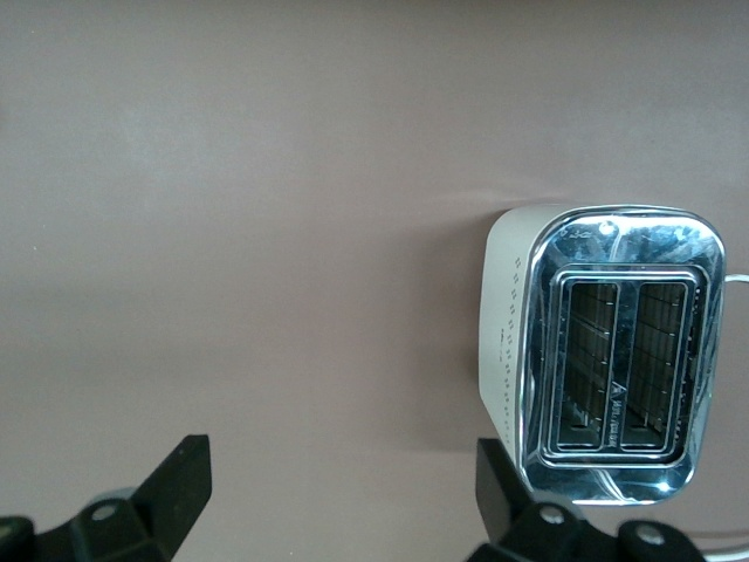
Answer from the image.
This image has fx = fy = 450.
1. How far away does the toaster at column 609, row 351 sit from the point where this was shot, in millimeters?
Approximately 352 millimetres.
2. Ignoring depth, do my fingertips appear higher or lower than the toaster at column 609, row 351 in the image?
The fingertips are lower in the image.
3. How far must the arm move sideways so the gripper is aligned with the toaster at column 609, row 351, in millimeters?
It comes to 194 millimetres to the right.
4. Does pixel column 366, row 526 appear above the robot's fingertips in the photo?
No.
